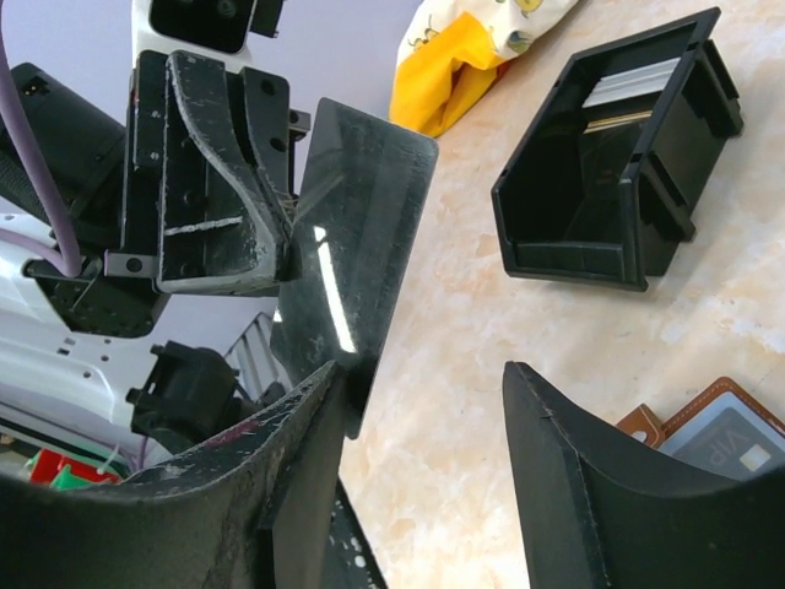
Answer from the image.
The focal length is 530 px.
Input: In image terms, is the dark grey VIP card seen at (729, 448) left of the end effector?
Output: Nope.
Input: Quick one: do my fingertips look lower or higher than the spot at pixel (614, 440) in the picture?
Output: Higher.
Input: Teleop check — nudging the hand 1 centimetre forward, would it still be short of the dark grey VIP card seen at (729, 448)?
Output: Yep.
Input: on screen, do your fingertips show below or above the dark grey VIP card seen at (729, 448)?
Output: Above.
